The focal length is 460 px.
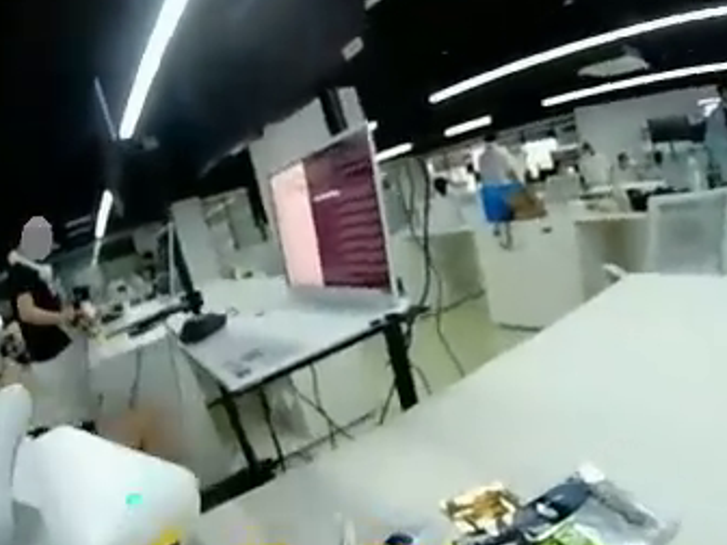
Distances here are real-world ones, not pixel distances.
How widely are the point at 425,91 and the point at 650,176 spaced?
2776mm

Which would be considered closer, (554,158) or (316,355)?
(316,355)

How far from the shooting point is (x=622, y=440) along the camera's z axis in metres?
0.39

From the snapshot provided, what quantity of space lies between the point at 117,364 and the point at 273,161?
3.83 m

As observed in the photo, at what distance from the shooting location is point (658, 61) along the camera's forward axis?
4.13 meters

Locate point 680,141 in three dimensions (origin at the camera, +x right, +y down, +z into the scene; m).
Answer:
(3.608, -1.616, 4.161)

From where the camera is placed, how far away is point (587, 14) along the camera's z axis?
12.081 feet

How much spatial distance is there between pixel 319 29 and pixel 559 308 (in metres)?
2.56

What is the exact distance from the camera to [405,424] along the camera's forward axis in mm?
553

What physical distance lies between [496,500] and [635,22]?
519.5 centimetres

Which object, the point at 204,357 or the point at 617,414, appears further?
the point at 204,357

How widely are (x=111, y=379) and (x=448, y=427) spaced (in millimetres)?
1556

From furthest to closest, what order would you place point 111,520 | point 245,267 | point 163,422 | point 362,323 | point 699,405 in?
point 245,267
point 163,422
point 362,323
point 699,405
point 111,520

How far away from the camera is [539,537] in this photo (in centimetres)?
29.0

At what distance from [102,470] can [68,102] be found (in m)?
3.77

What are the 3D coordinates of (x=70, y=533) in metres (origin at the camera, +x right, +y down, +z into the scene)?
(-0.071, 0.061, 0.081)

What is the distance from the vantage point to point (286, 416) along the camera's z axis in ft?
6.93

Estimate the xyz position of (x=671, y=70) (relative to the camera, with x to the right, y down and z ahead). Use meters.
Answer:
(3.600, -2.486, 4.074)

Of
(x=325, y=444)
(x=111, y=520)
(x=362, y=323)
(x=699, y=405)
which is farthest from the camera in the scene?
(x=325, y=444)

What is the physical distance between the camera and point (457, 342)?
311.7cm

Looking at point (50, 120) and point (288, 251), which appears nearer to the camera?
point (288, 251)

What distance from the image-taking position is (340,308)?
68.0 centimetres

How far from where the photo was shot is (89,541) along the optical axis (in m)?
0.08
